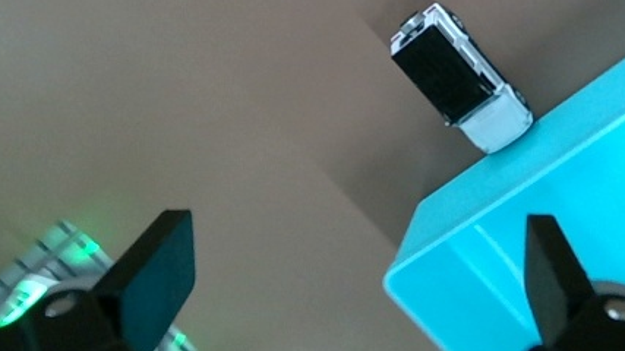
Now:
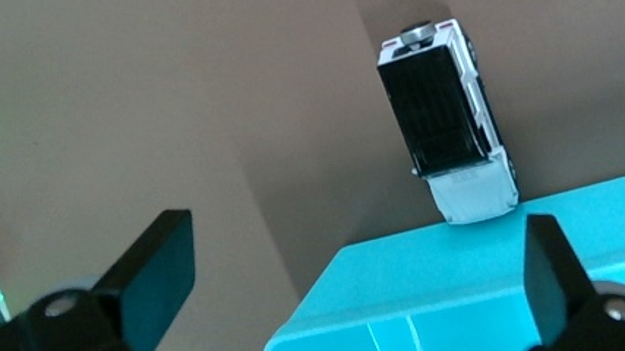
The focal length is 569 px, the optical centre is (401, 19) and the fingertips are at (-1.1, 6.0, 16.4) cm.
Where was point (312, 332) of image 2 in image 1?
[412, 258]
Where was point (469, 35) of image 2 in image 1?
[451, 10]
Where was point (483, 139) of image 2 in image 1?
[486, 81]
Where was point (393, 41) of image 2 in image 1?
[397, 35]
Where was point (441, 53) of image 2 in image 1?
[432, 31]
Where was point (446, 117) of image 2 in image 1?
[453, 75]
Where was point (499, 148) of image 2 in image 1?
[502, 84]
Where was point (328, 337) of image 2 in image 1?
[424, 259]
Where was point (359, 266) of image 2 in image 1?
[434, 208]
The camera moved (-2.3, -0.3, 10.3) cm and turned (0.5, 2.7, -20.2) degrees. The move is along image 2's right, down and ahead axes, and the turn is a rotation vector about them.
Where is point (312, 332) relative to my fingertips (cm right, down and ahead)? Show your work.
Same point in image 1: (412, 258)
Lens distortion: small
Without the rotation = (412, 258) rotated by (-0.5, -2.7, 20.2) degrees = (301, 249)
Disparity in y = 249 - 332 = -83 px
Pixels from centre = 249 - 19 = 230 px
Depth = (focal length * move down - pixels from centre * move ahead) / disparity = (569 * (-0.3) - 230 * 10.3) / (-83) = (-170.7 - 2369) / (-83) = -2539.7 / (-83) = 30.6 cm
Right of the camera ≈ -4.9 cm
Down from the camera ≈ 17.0 cm
Offset = (right, down, depth) - fingertips = (-4.9, 17.0, 30.6) - (-1.1, 6.0, 16.4) = (-3.8, 11.0, 14.2) cm
Would closing now pinch that exact spot? no
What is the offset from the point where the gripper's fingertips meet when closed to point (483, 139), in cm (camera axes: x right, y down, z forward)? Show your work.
Same point in image 1: (486, 81)
Lens distortion: small
Without the rotation = (486, 81) rotated by (-0.5, -2.7, 20.2) degrees = (432, 106)
Disparity in x = 432 - 483 = -51 px
Pixels from centre = 432 - 401 = 31 px
Depth = (focal length * move right - pixels from centre * move ahead) / disparity = (569 * (-2.3) - 31 * 10.3) / (-51) = (-1308.7 - 319.3) / (-51) = -1628 / (-51) = 31.9 cm
Right of the camera = (x - centre x) * depth / focal length = (483 - 401) * 31.9 / 569 = 4.6 cm
Down from the camera = (y - centre y) * depth / focal length = (139 - 19) * 31.9 / 569 = 6.7 cm
Offset = (right, down, depth) - fingertips = (4.6, 6.7, 31.9) - (-1.1, 6.0, 16.4) = (5.7, 0.7, 15.5) cm
Would closing now pinch that exact spot? no
